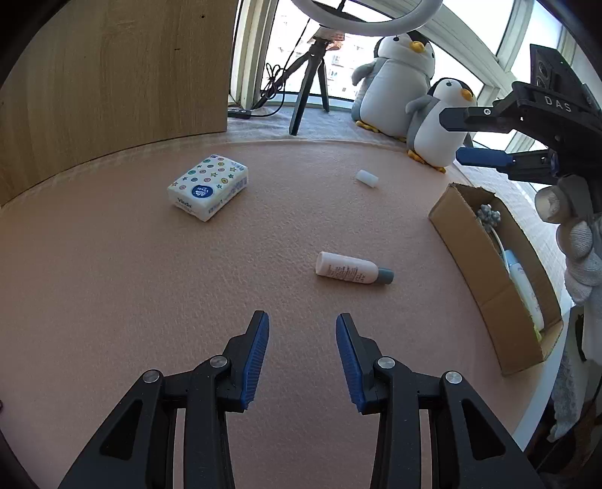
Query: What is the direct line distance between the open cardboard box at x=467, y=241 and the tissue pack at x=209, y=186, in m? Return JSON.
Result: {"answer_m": 0.299}
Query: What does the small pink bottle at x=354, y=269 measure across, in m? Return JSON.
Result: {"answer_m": 0.022}
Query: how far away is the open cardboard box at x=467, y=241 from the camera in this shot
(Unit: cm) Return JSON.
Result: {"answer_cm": 23.3}
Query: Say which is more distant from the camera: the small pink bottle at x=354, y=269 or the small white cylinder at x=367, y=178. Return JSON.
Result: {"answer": "small white cylinder"}
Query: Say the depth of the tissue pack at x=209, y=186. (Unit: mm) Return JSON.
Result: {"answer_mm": 204}
